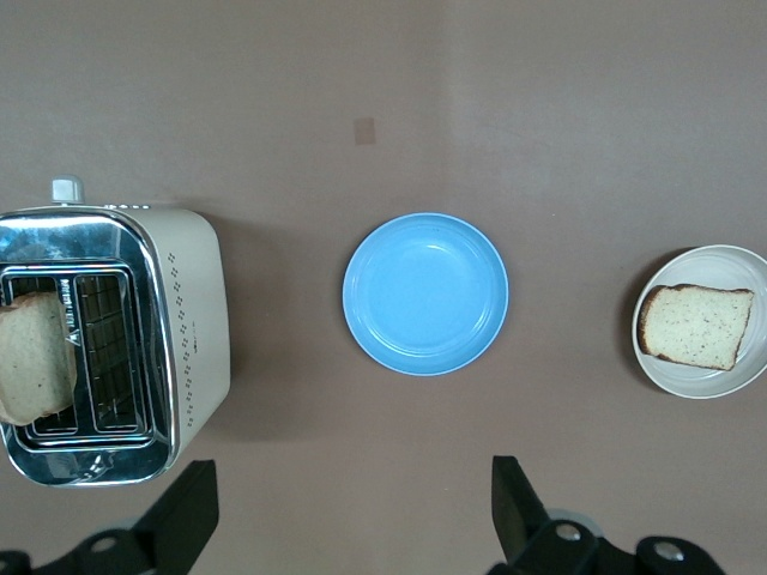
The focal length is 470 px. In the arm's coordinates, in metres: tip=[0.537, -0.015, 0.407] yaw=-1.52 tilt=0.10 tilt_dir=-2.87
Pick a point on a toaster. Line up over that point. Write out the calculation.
Toaster: pixel (134, 272)
Where the gripper would land: (371, 281)
Offset right in the image ≈ -0.192 m
Offset up in the image ≈ 0.041 m
Image right, in the arm's axes = (cos(yaw), sin(yaw)) = (cos(-1.52), sin(-1.52)) = (0.051, -0.999)
Image up, in the arm's axes = (-sin(yaw), cos(yaw)) = (0.999, 0.051)
Move = offset right × image right + offset up × image up = -0.192 × (0.051, -0.999) + 0.041 × (0.999, 0.051) = (0.031, 0.194) m
Goal = tip + move = (0.537, -0.015) + (0.031, 0.194) = (0.568, 0.179) m
Distance to move = √(0.031² + 0.194²) = 0.196 m
Lined up before the move (within 0.02 m)? 0.196 ≥ 0.02, so no
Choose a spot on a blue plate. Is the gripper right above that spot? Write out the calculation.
Blue plate: pixel (424, 282)
Where the gripper would land: (371, 281)
Offset right in the image ≈ 0.065 m
Offset up in the image ≈ -0.003 m
Image right, in the arm's axes = (cos(yaw), sin(yaw)) = (cos(-1.52), sin(-1.52)) = (0.051, -0.999)
Image up, in the arm's axes = (-sin(yaw), cos(yaw)) = (0.999, 0.051)
Move = offset right × image right + offset up × image up = 0.065 × (0.051, -0.999) + (-0.003) × (0.999, 0.051) = (0.000, -0.065) m
Goal = tip + move = (0.537, -0.015) + (0.000, -0.065) = (0.537, -0.080) m
Distance to move = √(0.000² + (-0.065)²) = 0.065 m
Lined up (within 0.02 m)? 0.065 ≥ 0.02, so no
